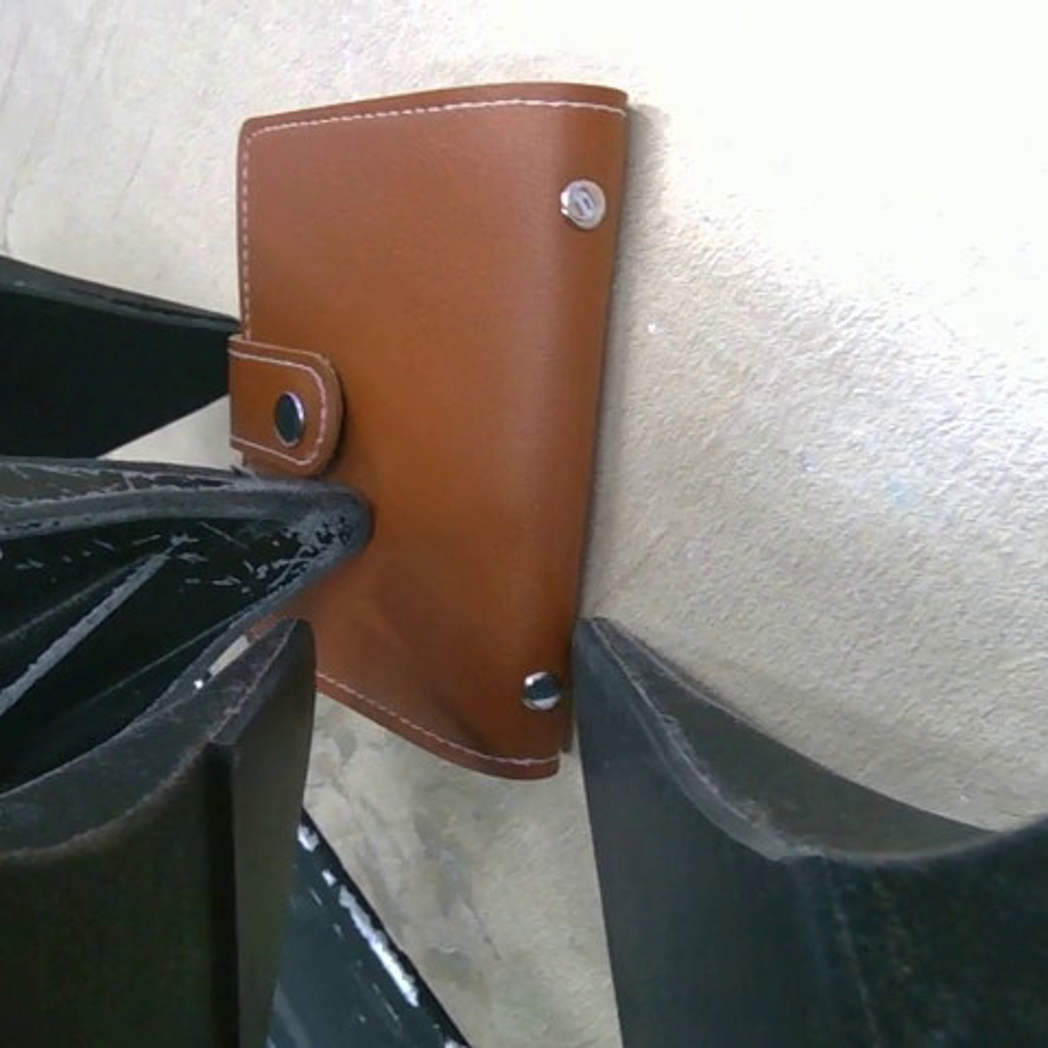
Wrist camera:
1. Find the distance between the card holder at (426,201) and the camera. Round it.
14 centimetres.
